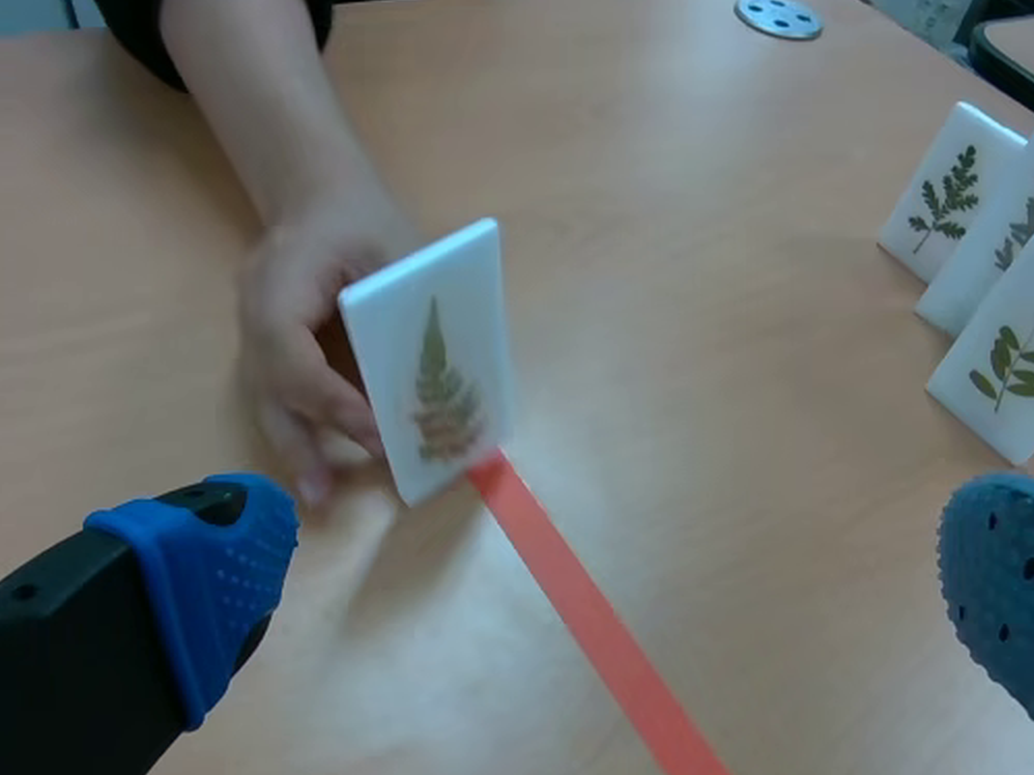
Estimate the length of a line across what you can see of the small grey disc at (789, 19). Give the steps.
Physical span ~ 7.4 cm
Edge pixels: (734, 6), (821, 27)
Span in the image = sqrt((821 - 734)**2 + (27 - 6)**2) = 89 px
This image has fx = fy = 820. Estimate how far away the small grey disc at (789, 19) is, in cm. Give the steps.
Distance from the camera = focal length * physical span / span in the image = 820 * 7.4 / 89 = 68.2 cm
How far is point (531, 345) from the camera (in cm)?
39.3
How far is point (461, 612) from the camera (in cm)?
30.2
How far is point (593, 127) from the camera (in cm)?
52.2
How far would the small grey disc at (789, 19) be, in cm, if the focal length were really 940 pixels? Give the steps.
Distance from the camera = focal length * physical span / span in the image = 940 * 7.4 / 89 = 78.2 cm
